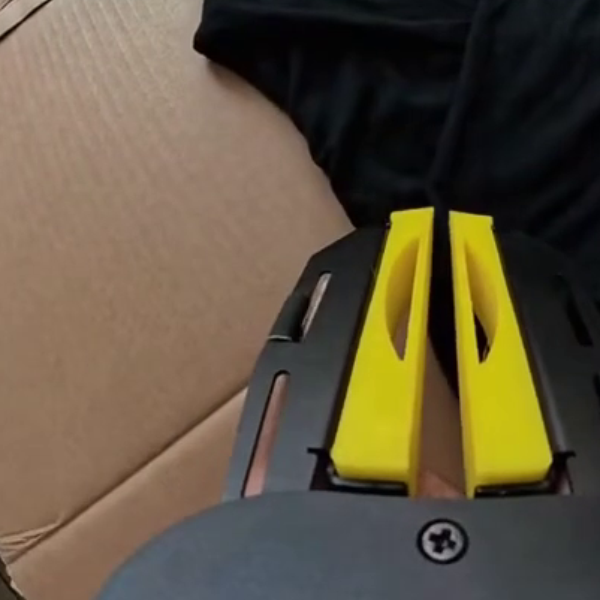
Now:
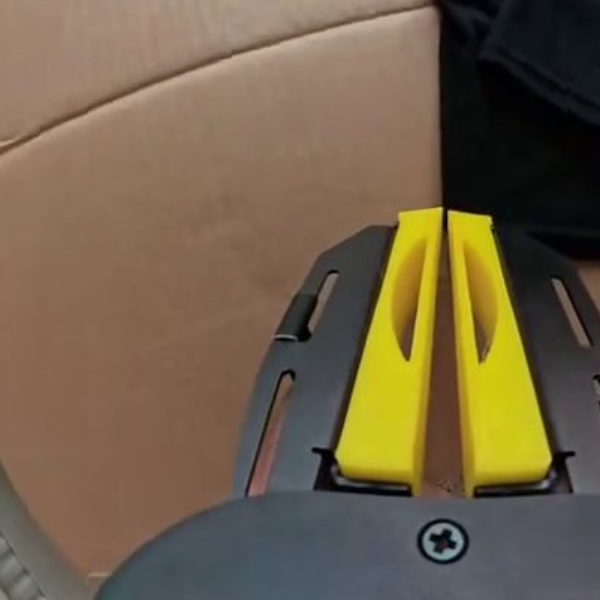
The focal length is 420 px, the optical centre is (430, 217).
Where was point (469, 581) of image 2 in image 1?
on the gripper
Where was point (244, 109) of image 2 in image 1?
hidden
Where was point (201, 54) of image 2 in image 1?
[182, 421]
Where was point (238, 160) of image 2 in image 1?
hidden
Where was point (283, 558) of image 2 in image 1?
on the gripper
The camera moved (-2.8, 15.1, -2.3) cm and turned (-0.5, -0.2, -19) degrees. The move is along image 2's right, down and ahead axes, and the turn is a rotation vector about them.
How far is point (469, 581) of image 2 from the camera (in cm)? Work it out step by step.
Same point in image 1: it moves with the camera, so can't triangulate
Estimated depth ≈ 4.2 cm
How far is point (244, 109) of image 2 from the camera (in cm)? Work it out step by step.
Same point in image 1: hidden, so can't triangulate
Estimated depth ≈ 21.2 cm
